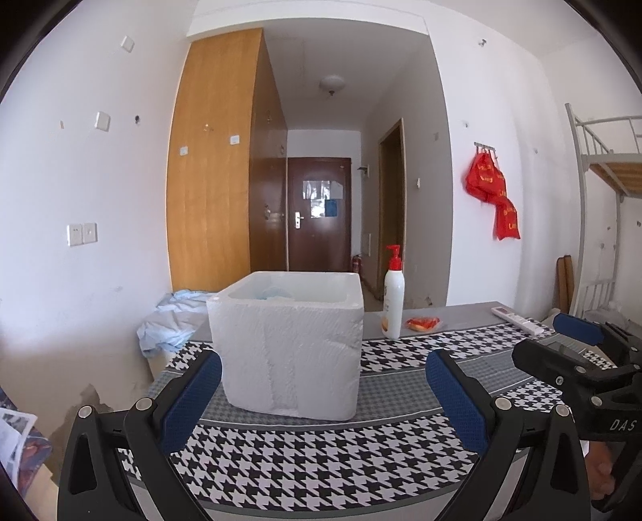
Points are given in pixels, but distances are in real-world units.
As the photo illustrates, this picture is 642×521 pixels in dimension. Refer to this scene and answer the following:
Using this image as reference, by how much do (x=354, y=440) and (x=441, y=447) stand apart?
0.11 meters

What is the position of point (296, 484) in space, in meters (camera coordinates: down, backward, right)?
(0.209, -0.185, -0.027)

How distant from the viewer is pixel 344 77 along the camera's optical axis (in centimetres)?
190.6

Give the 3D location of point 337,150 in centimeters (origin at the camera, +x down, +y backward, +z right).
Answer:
(-208.4, -362.1, 23.4)

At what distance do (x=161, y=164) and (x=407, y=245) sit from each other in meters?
2.06

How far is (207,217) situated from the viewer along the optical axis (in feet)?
4.54

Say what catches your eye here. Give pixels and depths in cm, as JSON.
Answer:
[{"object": "houndstooth tablecloth", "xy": [321, 457], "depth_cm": 22.3}, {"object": "white foam box", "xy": [291, 341], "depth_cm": 25.7}]

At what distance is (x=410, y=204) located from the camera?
2.02m

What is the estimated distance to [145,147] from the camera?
100.1cm

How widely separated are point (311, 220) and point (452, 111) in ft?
9.42

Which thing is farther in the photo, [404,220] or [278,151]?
[278,151]

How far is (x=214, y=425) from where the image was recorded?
257 millimetres

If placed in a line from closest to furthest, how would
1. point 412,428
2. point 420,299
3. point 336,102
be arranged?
point 412,428 < point 420,299 < point 336,102

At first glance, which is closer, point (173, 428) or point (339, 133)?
point (173, 428)

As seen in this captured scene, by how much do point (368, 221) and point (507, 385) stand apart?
3342mm

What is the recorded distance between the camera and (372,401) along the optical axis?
318mm

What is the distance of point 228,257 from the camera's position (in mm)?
1454

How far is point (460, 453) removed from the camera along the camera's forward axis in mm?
200
